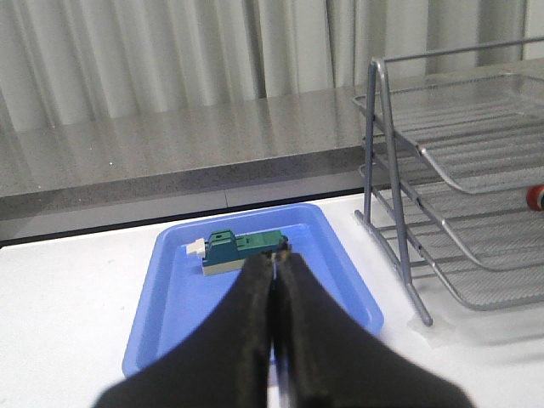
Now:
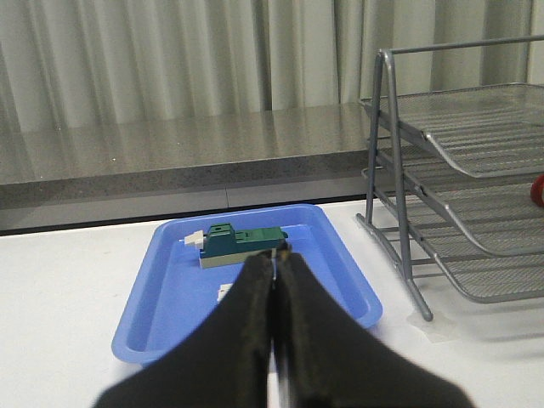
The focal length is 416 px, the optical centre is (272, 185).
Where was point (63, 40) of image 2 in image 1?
[50, 35]
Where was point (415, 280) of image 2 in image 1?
[414, 282]
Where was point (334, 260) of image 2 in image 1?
[334, 265]
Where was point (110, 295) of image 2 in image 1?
[118, 308]
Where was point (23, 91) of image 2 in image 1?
[13, 90]
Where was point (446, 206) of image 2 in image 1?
[443, 221]
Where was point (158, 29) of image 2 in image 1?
[146, 20]
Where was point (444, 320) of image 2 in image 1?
[444, 323]
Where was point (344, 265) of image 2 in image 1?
[345, 272]
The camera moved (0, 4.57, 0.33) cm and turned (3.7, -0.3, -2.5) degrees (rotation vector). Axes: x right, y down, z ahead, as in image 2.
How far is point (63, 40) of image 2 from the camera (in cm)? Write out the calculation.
Same point in image 1: (50, 35)
Lens distortion: small
Without the rotation = (50, 35) rotated by (-3.7, 0.3, 2.5) degrees = (64, 56)
Shift in y = 56 - 40 = 16 px
Pixels from centre = 56 - 185 = -129 px
Depth = (focal length · move down - pixels from centre · move ahead) / shift = (416 · 4.57 - (-129) · 0.33) / 16 = (1901.12 - (-42.57)) / 16 = 1943.69 / 16 = 121.5 cm
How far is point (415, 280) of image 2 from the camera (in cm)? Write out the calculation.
Same point in image 1: (414, 282)
Lens distortion: small
Without the rotation = (414, 282) rotated by (-3.7, 0.3, 2.5) degrees = (414, 317)
Shift in y = 317 - 280 = 37 px
Pixels from centre = 317 - 185 = 132 px
Depth = (focal length · move down - pixels from centre · move ahead) / shift = (416 · 4.57 - 132 · 0.33) / 37 = (1901.12 - 43.56) / 37 = 1857.56 / 37 = 50.2 cm
